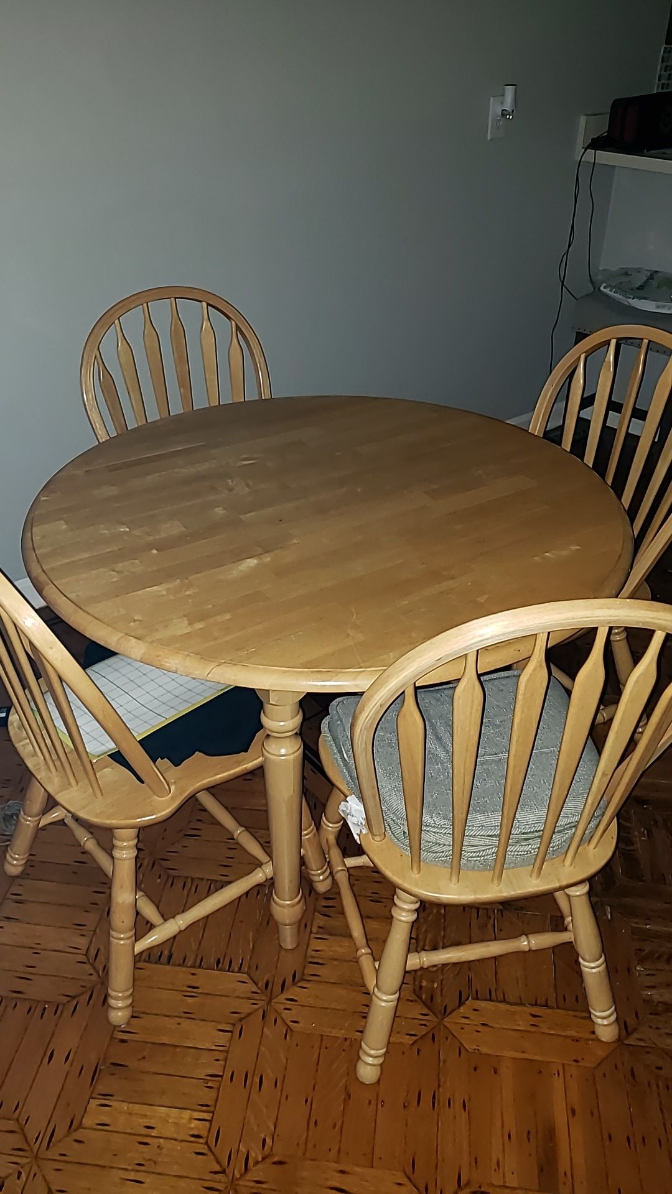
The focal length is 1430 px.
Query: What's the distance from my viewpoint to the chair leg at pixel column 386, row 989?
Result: 230 centimetres.
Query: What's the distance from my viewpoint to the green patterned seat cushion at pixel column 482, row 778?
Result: 223 centimetres.
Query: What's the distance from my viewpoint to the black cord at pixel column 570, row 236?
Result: 430 centimetres.
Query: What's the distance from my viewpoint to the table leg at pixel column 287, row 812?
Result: 234 centimetres.
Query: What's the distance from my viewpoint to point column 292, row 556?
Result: 231 centimetres.
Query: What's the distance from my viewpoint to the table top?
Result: 237 centimetres.
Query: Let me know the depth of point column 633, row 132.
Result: 394 centimetres.
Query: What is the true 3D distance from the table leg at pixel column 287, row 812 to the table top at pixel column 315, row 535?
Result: 46 centimetres.
